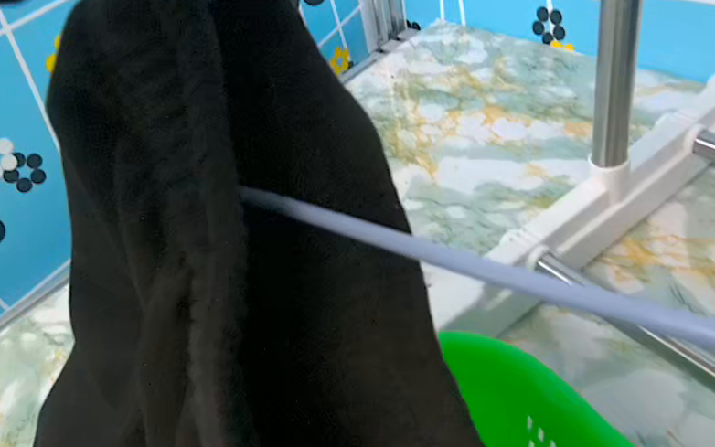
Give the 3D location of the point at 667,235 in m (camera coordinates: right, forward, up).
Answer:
(0.224, 0.458, -0.011)

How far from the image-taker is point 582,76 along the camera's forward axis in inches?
24.65

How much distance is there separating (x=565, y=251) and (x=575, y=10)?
29.1 cm

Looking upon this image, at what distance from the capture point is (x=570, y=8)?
62.7 centimetres

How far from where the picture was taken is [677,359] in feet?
1.236

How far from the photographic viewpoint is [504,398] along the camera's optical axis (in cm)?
27.9

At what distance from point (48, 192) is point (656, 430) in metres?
0.551

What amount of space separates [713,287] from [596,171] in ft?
0.342

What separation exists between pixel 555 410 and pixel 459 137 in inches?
14.53

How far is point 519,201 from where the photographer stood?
1.685 feet

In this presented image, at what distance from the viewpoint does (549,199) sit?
50.9 cm

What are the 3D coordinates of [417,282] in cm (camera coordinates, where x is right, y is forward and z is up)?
(1.1, 11.6, -1.1)

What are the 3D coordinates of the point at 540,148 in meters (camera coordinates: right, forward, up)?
(0.161, 0.558, 0.058)

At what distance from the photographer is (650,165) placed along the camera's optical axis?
1.504 ft

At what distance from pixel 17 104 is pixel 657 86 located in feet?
1.906

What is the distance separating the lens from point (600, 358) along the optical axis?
39.2 cm

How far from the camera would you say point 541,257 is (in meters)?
0.415
